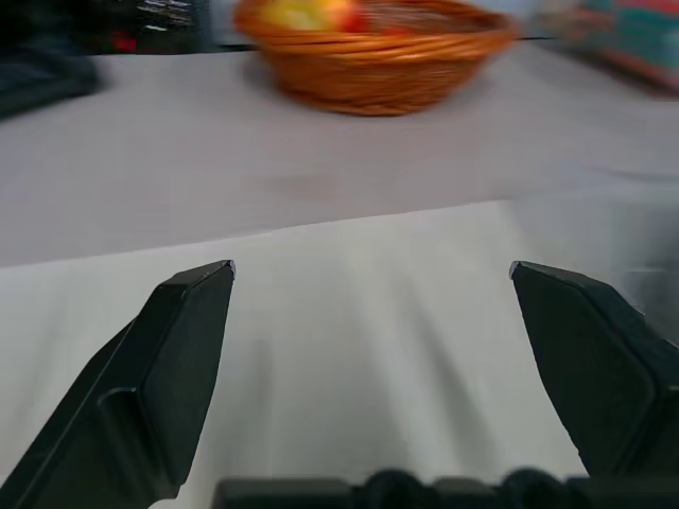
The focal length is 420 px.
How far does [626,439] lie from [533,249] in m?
0.173

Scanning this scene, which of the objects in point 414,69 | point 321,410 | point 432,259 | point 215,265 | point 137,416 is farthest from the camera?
point 414,69

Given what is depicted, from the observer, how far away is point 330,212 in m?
0.247

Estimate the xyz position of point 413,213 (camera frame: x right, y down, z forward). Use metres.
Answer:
(0.045, -0.026, 0.248)

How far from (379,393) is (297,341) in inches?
1.59

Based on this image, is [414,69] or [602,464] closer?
[602,464]

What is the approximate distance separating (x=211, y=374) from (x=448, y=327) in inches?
4.88

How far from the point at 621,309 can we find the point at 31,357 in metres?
0.201

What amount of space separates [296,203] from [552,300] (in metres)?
0.187

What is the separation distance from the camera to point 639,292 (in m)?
0.197

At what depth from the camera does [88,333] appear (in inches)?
6.96

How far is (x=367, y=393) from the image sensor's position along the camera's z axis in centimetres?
15.9

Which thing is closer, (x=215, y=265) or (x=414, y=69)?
(x=215, y=265)

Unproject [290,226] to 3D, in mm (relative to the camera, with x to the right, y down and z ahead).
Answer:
(-27, -18, 236)

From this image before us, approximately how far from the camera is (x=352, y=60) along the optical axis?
309mm

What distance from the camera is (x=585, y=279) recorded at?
81 millimetres

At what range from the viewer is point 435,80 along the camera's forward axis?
32.6 cm

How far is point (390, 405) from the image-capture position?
156 millimetres

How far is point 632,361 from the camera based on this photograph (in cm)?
6.2

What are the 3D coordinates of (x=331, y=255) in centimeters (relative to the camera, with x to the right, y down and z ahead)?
(-0.3, -0.1, 21.8)

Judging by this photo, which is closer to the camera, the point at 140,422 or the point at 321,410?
the point at 140,422

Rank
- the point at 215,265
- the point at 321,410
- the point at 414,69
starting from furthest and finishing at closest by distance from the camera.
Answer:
1. the point at 414,69
2. the point at 321,410
3. the point at 215,265
